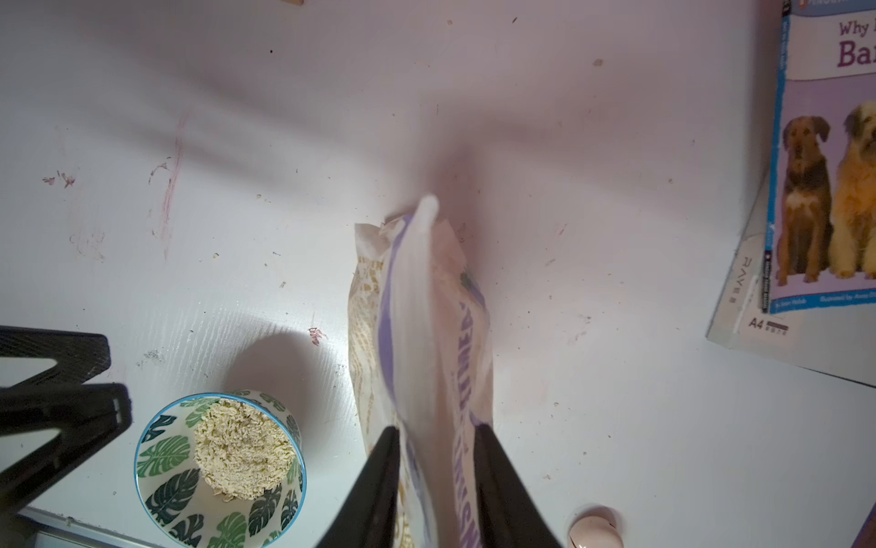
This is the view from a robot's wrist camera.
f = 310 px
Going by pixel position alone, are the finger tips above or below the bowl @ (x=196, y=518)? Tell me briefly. In the photo, the finger tips are above the bowl @ (x=196, y=518).
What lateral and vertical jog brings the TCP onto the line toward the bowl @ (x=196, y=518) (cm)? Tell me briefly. 18.6cm to the left and 18.2cm down.
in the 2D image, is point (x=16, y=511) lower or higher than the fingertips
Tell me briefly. In the 2D image, point (x=16, y=511) appears lower than the fingertips.
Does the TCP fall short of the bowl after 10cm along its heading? no
